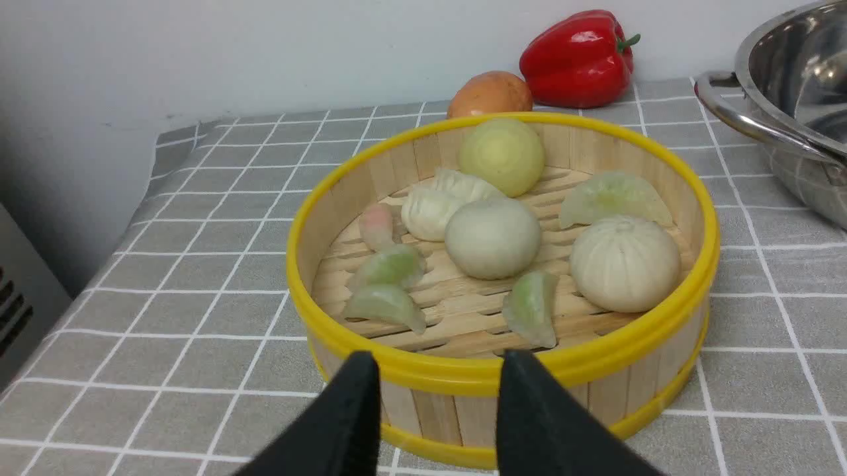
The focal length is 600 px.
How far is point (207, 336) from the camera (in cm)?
36.0
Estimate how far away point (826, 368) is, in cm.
28.4
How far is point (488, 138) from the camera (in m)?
0.394
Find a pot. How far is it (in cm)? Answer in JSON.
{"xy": [787, 73], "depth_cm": 43.8}
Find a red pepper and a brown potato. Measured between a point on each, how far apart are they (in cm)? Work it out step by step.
Red pepper: pixel (576, 60), depth ≈ 47.9 cm
Brown potato: pixel (490, 96), depth ≈ 44.1 cm
Gap in the image plane ≈ 8.2 cm
Depth gap = 47.9 − 44.1 = 3.8 cm
Distance = √(gap in the image plane² + depth gap²) = √(8.2² + 3.8²) = 9.0 cm
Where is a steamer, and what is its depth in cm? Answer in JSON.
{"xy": [662, 370], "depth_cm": 25.5}
